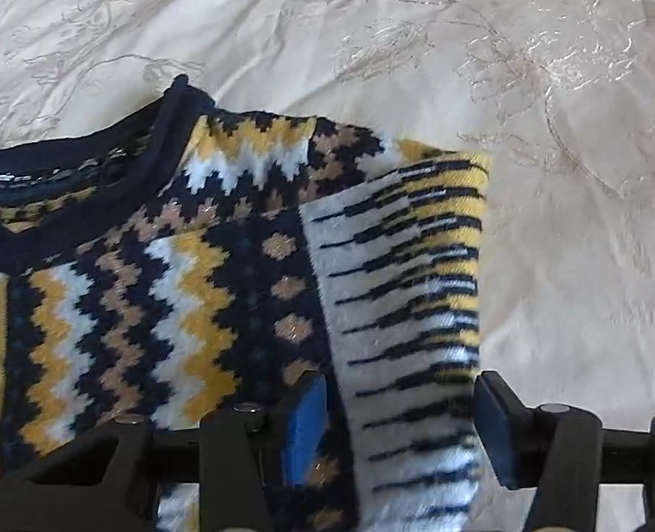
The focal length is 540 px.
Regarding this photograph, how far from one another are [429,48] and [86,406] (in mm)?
228

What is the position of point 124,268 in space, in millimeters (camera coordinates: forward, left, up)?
(211, 84, -1)

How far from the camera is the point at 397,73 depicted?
24.8 cm

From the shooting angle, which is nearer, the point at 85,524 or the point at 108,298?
the point at 85,524

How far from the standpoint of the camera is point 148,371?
186 mm

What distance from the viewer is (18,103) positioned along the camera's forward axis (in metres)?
0.297

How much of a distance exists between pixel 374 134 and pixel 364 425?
0.122 metres

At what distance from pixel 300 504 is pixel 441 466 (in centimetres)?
4.4

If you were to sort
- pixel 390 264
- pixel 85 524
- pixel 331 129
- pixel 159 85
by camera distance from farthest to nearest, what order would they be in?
pixel 159 85, pixel 331 129, pixel 390 264, pixel 85 524

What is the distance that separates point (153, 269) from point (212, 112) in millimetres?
81

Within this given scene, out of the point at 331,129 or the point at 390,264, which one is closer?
the point at 390,264

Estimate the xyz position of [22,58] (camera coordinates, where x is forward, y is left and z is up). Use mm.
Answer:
(328, 229, 148)

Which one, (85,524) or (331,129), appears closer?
(85,524)

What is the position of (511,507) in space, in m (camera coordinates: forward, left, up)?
(0.147, -0.055, -0.075)

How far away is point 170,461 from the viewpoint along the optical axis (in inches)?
3.68

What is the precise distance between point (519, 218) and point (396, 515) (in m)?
0.117

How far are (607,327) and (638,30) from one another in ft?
0.599

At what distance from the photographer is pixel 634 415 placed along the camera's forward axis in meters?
0.151

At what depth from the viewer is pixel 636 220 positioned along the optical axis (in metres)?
0.181

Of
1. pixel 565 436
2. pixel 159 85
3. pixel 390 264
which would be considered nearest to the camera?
pixel 565 436

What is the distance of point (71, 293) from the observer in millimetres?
209

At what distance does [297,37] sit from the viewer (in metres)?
0.278

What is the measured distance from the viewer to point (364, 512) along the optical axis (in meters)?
0.147
